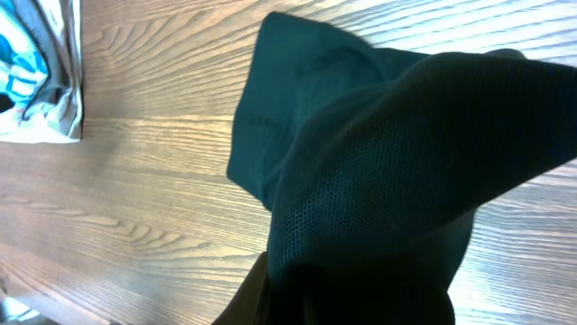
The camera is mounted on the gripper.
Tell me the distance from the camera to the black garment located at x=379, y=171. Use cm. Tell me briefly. Roughly 8.5 cm from the viewpoint.
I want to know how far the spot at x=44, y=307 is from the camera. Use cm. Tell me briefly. Close to 63.0 cm.
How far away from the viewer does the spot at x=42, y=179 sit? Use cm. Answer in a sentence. That's 54.6 cm.
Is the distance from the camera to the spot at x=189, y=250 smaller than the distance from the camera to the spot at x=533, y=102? No
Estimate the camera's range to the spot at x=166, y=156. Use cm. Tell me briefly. Around 39.3 cm.
